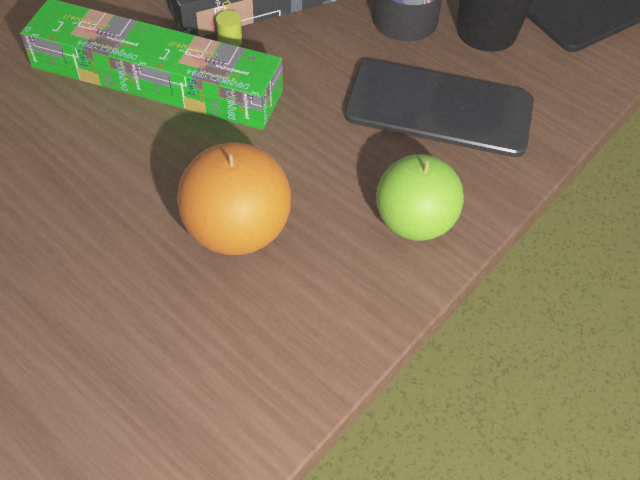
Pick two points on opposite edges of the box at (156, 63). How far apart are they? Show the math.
Real size ~ 21.3 cm
Edges: (23, 30), (279, 95)
Size in pixels = sqrt((279 - 23)**2 + (95 - 30)**2) = 264 px
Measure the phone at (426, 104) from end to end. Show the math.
Real size ~ 14.8 cm
Edges: (351, 90), (529, 125)
Size in pixels = sqrt((529 - 351)**2 + (125 - 90)**2) = 181 px
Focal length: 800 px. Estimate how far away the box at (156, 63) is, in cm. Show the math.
Distance from the camera = focal length * real size / size in pixels = 800 * 21.3 / 264 = 64.5 cm
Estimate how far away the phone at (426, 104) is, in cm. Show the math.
Distance from the camera = focal length * real size / size in pixels = 800 * 14.8 / 181 = 65.4 cm
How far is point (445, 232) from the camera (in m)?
0.575
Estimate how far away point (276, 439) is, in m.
0.502
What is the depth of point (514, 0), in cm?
65.8
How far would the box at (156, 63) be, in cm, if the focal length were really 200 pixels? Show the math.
Distance from the camera = focal length * real size / size in pixels = 200 * 21.3 / 264 = 16.1 cm
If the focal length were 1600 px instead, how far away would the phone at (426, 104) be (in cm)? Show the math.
Distance from the camera = focal length * real size / size in pixels = 1600 * 14.8 / 181 = 130.8 cm
